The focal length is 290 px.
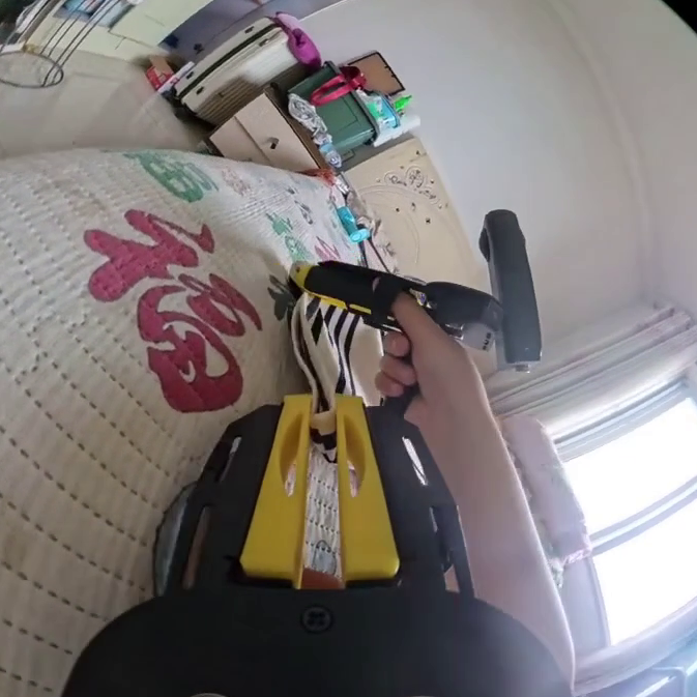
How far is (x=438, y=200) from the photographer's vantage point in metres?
2.521

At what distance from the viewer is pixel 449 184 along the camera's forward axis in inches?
95.97

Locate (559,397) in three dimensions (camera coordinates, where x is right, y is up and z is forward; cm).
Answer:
(219.2, -42.3, 254.4)

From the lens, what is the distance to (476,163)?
230.0 centimetres

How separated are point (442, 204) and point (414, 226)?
349mm

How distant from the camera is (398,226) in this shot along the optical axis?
8.549 ft

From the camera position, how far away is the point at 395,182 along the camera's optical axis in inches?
94.77

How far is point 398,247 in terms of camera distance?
270.2 centimetres

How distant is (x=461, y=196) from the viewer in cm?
248.2

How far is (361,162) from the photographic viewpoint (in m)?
2.297

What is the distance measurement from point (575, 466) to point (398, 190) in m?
3.215

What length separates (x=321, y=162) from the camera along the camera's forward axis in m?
1.791

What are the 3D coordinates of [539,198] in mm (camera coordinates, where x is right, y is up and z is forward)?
(1889, 1541, 2382)

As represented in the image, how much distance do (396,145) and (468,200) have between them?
32.83 inches

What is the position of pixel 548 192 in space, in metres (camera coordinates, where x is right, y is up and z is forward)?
(1.992, 1.617, 2.336)

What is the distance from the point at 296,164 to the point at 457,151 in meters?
1.549

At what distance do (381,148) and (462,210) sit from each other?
0.938m

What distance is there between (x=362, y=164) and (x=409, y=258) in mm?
978
